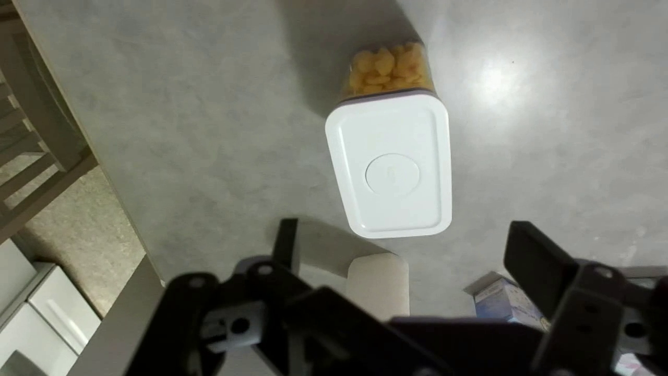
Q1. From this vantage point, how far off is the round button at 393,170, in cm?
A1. 36.1

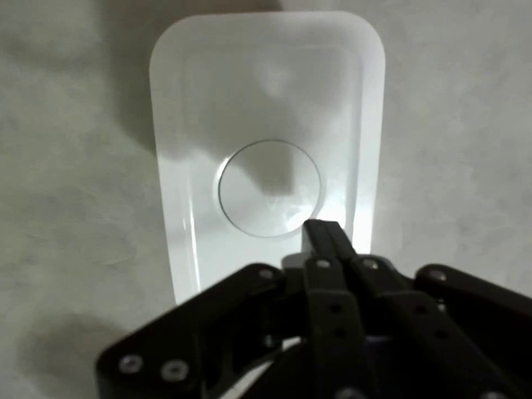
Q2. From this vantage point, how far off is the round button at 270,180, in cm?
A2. 20.0

